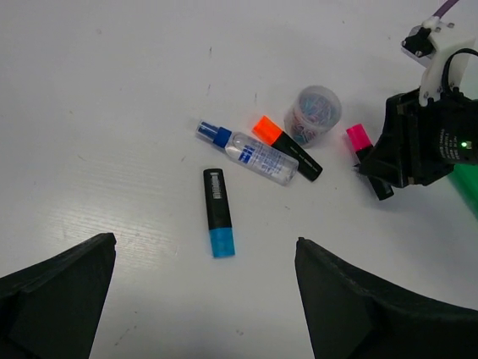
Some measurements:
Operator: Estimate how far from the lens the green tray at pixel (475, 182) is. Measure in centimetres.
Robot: ~45.5 cm
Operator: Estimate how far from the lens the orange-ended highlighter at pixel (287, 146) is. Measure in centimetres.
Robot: ~42.0 cm
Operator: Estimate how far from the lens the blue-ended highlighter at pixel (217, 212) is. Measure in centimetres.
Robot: ~38.2 cm
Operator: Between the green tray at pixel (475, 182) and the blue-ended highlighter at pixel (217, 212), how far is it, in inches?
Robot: ~14.4 in
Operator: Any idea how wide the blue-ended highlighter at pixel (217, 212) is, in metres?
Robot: ~0.025 m
